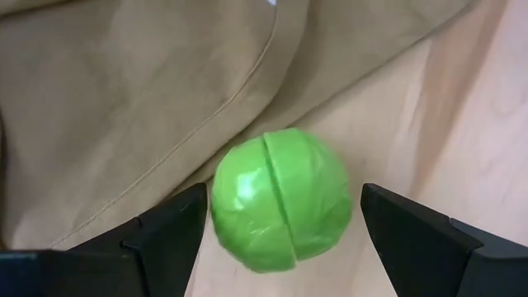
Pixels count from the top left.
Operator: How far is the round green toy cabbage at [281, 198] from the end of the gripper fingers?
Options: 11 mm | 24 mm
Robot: 24 mm
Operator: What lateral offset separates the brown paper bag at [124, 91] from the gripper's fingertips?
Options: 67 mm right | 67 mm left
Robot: 67 mm left
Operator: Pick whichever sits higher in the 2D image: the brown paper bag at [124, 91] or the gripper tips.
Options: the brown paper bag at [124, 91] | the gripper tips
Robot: the brown paper bag at [124, 91]
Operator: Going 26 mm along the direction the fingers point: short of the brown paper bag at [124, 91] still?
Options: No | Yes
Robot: No
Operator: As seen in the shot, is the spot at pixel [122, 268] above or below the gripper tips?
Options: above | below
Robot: below
